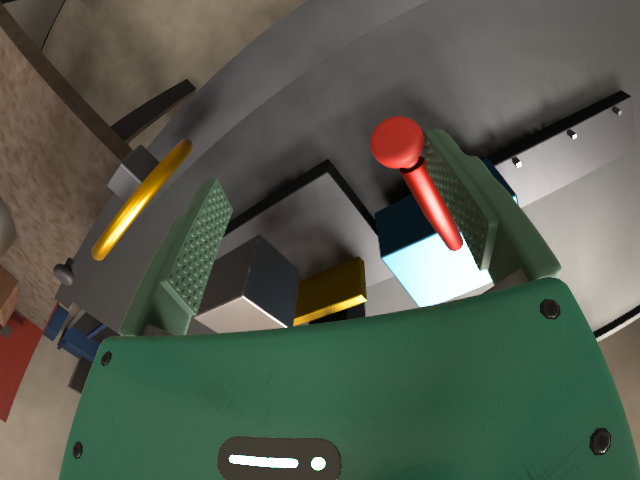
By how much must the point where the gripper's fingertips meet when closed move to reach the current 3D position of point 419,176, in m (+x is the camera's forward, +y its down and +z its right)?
(0.007, 0.000, 0.053)

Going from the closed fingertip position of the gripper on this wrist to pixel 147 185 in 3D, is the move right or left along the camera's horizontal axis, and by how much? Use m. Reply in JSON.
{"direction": "left", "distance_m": 0.104}

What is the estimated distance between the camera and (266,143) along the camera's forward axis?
296 millimetres

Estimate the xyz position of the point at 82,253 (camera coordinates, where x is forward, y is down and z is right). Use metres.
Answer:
(0.403, 0.024, -0.419)

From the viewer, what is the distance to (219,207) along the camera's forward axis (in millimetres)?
142

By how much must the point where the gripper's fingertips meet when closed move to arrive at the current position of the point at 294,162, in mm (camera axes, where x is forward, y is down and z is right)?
(169, -50, -28)

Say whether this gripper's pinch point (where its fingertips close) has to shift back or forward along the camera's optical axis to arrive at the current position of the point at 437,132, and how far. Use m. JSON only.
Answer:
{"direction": "back", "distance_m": 0.022}

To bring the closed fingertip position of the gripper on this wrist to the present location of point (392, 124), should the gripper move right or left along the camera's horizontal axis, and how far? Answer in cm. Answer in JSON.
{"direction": "right", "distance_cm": 3.4}

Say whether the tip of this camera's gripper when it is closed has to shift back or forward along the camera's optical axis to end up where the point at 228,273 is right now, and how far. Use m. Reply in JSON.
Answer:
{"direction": "forward", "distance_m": 0.106}

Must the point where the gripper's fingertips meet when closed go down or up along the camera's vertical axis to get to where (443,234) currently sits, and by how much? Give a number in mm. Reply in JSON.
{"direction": "down", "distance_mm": 30}

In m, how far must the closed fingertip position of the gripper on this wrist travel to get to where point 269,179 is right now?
0.196

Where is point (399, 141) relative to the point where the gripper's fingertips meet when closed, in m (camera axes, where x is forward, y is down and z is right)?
(-0.018, -0.010, 0.036)

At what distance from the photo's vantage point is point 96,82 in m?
0.924

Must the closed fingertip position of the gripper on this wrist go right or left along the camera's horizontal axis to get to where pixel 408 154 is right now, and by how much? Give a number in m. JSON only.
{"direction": "right", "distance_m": 0.039}

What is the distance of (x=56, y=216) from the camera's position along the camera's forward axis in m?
0.708

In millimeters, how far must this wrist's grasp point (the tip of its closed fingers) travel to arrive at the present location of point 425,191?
60

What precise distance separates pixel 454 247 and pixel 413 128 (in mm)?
132

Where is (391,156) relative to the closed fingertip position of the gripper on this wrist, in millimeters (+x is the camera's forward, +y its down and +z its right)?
(-17, -3, 32)
